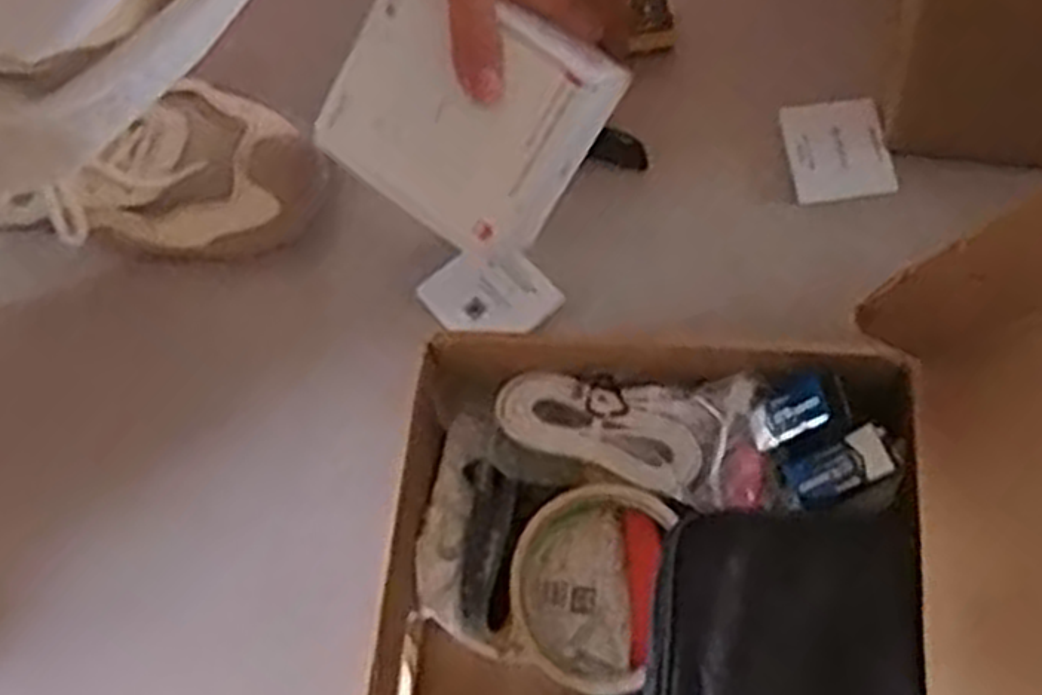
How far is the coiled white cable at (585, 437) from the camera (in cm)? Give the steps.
Endpoints: (499, 391), (703, 462)
Physical size ≈ 10.4 cm
Apparent size = sqrt((703 - 499)^2 + (462 - 391)^2) = 216 px
Focal length ≈ 1150 px
Distance = focal length * physical size / apparent size = 1150 * 10.4 / 216 = 55.4 cm
